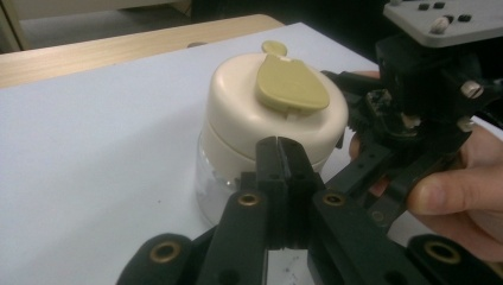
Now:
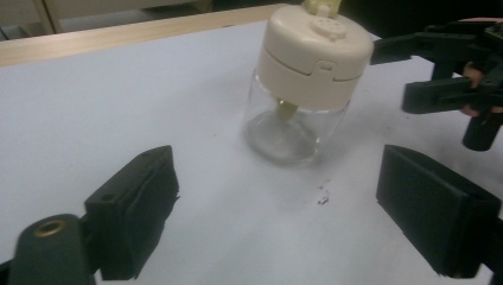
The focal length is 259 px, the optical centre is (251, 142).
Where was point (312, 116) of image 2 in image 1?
hidden
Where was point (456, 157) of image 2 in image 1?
hidden
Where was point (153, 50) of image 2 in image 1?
[97, 82]
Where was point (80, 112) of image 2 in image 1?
out of view
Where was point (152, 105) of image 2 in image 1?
[83, 160]
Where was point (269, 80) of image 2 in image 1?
[212, 157]
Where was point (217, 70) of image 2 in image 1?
[173, 107]
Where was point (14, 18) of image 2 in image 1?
out of view
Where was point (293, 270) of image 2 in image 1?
out of view
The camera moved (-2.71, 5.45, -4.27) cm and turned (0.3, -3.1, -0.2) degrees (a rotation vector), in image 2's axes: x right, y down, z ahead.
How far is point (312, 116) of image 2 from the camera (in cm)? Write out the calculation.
Match in image 1: hidden, so can't triangulate
Depth by eye: about 19.7 cm
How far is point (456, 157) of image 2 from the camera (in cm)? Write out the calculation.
Match in image 1: hidden, so can't triangulate
Depth by eye: about 29.5 cm
